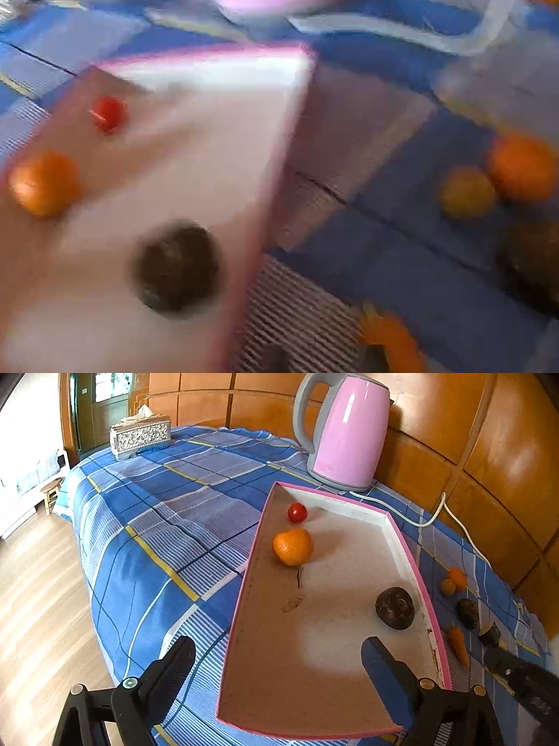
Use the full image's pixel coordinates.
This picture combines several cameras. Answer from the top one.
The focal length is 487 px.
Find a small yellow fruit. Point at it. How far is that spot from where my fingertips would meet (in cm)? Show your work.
Where the fingertips would meet: at (325, 363), depth: about 12.9 cm
Small yellow fruit: at (466, 192), depth: about 23.7 cm
Ahead = object depth - fingertip depth = 23.7 - 12.9 = 10.8 cm
Right of the fingertips: about 7.2 cm
Down from the fingertips: about -5.5 cm
Straight-line distance = sqrt(ahead^2 + right^2 + down^2) = sqrt(10.8^2 + 7.2^2 + (-5.5)^2) = 14.1 cm
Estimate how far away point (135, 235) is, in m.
0.257
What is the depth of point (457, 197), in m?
0.238
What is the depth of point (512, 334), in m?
0.204
